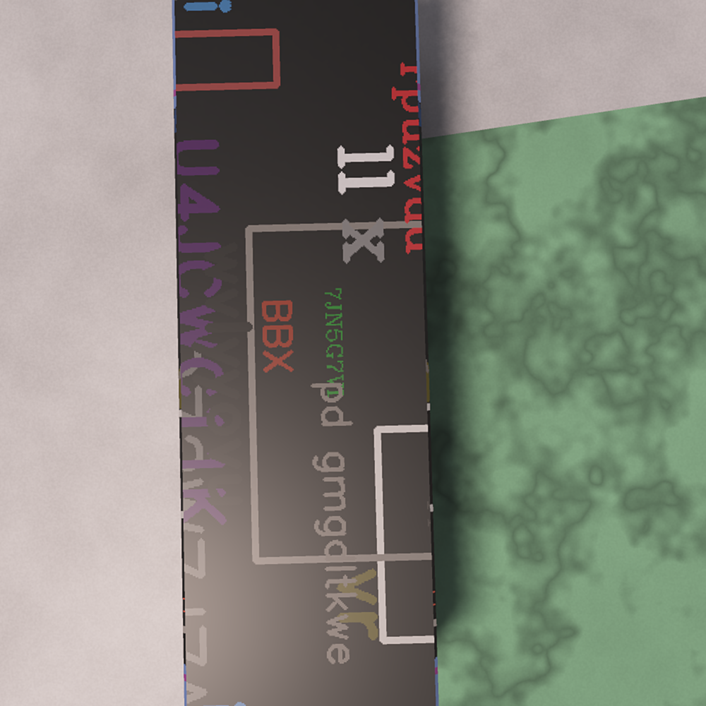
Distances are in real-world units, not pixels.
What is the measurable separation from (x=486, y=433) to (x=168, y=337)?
0.110 meters

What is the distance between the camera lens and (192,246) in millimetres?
264

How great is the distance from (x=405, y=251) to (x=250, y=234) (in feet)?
0.133

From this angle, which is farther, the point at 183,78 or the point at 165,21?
the point at 165,21

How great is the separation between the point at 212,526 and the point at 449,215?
5.38 inches

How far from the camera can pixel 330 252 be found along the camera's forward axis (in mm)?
264

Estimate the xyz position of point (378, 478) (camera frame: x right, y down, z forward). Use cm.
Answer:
(0.7, 3.2, 26.1)

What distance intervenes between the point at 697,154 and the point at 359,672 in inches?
7.98

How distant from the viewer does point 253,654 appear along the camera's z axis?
25.9 centimetres

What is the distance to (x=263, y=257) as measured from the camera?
0.866 ft

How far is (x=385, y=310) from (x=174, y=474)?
0.109m

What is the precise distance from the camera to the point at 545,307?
336 mm

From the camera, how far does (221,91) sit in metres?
0.266

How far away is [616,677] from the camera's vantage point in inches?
12.99

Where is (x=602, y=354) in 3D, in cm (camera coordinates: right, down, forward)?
(8.3, 0.0, 33.5)

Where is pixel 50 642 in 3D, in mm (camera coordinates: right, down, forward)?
(-99, 94, 330)

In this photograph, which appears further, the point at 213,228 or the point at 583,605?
the point at 583,605

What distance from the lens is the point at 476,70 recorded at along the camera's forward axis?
340 millimetres

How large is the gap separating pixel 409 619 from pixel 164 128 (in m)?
0.181

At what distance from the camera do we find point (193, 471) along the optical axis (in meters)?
0.261

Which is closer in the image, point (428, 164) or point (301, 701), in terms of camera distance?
point (301, 701)
